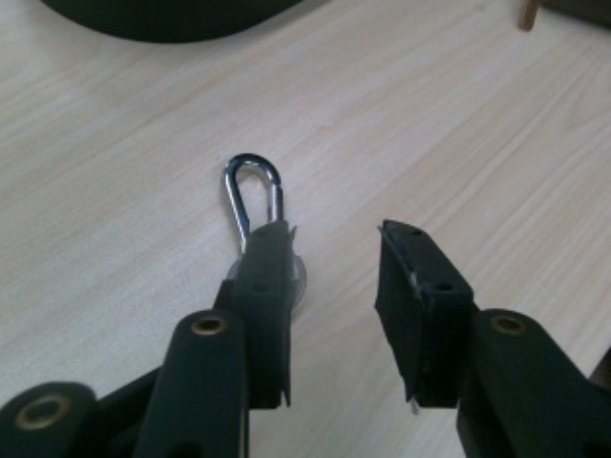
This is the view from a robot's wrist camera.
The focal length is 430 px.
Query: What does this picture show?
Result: A black two-fingered gripper is held over a pale wood-grain surface, with a shiny metal clip lying partly behind its left finger.
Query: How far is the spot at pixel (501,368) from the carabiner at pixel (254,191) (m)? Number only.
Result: 0.124
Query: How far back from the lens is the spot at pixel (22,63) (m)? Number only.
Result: 0.172
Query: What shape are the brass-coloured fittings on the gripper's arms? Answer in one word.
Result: Round
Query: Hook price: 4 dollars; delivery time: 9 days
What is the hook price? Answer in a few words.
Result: 4 dollars
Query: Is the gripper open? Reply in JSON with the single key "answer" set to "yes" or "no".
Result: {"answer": "yes"}
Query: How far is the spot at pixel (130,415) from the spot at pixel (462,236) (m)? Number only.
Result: 0.151
